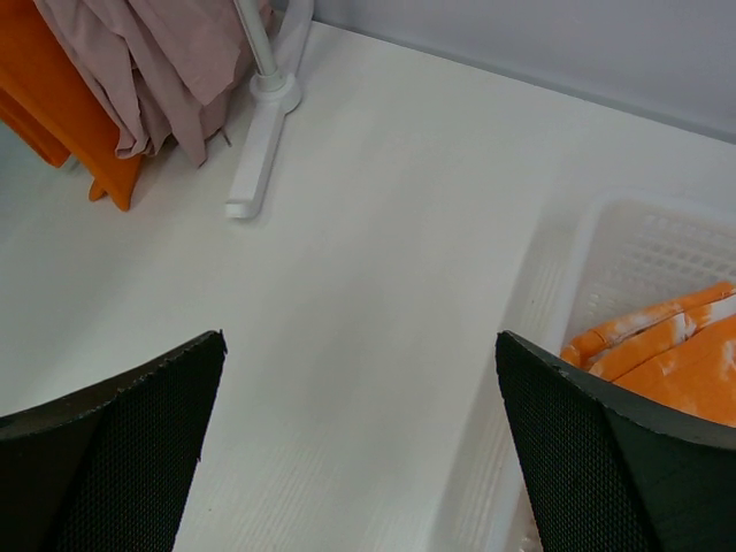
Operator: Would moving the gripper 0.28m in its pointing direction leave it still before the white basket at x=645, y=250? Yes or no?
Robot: no
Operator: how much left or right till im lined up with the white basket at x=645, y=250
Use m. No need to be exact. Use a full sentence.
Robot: Taken left-right from the claw, the white basket at x=645, y=250 is located 0.24m right.
